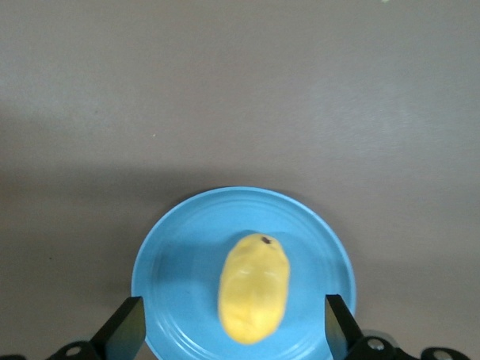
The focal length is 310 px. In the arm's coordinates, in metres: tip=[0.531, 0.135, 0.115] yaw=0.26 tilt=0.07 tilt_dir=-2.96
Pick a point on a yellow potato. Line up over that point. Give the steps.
Yellow potato: pixel (254, 279)
Spot straight below the gripper: (246, 261)
Offset right in the image ≈ 0.007 m
Offset up in the image ≈ -0.012 m
Image right, in the arm's axes = (cos(yaw), sin(yaw)) = (cos(0.26), sin(0.26)) = (0.966, 0.257)
Image up, in the arm's axes = (-sin(yaw), cos(yaw)) = (-0.257, 0.966)
Move = offset right × image right + offset up × image up = 0.007 × (0.966, 0.257) + (-0.012) × (-0.257, 0.966) = (0.010, -0.010) m
New position = tip + move = (0.531, 0.135) + (0.010, -0.010) = (0.541, 0.125) m
Distance to move = √(0.010² + (-0.010)²) = 0.014 m
Lined up to begin with (within 0.02 m)? 0.014 < 0.02, so yes
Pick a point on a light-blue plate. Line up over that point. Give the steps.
Light-blue plate: pixel (184, 251)
Spot straight below the gripper: (246, 261)
Offset right in the image ≈ -0.062 m
Offset up in the image ≈ -0.009 m (measured parallel to the ground, though from here the point appears above the landing spot)
Image right, in the arm's axes = (cos(yaw), sin(yaw)) = (cos(0.26), sin(0.26)) = (0.966, 0.257)
Image up, in the arm's axes = (-sin(yaw), cos(yaw)) = (-0.257, 0.966)
Move = offset right × image right + offset up × image up = -0.062 × (0.966, 0.257) + (-0.009) × (-0.257, 0.966) = (-0.058, -0.025) m
New position = tip + move = (0.531, 0.135) + (-0.058, -0.025) = (0.473, 0.110) m
Distance to move = √((-0.058)² + (-0.025)²) = 0.063 m
Lined up to begin with (within 0.02 m)? 0.063 ≥ 0.02, so no
